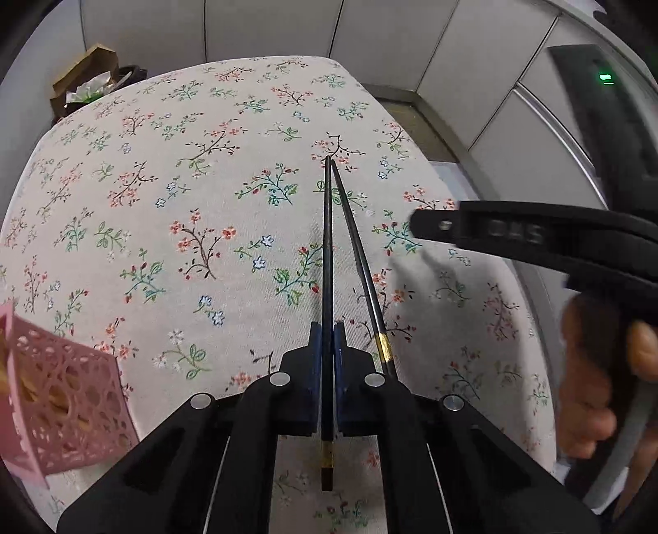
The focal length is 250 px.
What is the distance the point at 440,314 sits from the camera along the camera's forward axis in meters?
0.18

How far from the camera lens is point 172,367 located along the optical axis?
0.13m

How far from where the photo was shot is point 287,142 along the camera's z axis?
221 mm

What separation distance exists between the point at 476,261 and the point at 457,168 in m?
0.75

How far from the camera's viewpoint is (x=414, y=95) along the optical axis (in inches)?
33.49

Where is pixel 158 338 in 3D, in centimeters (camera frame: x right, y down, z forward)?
(-11.2, 4.5, 13.4)

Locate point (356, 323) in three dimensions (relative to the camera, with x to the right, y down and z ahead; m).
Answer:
(0.018, 0.036, 0.166)

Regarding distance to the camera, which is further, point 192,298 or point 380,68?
point 380,68

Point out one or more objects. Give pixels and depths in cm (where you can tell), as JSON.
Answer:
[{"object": "pink lattice utensil holder", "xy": [61, 410]}, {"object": "black chopstick", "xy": [327, 255], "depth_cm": 16.3}, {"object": "floral tablecloth", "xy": [185, 185], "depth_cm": 18.2}, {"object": "brown paper bag", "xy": [86, 78]}]

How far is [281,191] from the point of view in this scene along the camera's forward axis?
197 mm

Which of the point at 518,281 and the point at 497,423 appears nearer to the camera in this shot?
the point at 497,423

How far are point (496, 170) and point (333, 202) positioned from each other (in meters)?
0.71

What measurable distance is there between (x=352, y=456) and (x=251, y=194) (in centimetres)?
20.5

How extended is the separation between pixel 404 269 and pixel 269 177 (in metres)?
0.13

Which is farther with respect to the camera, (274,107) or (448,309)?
(274,107)

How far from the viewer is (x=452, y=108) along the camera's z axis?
69.4 centimetres

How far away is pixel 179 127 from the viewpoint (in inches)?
8.13

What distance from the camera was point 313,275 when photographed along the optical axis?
17.4 cm
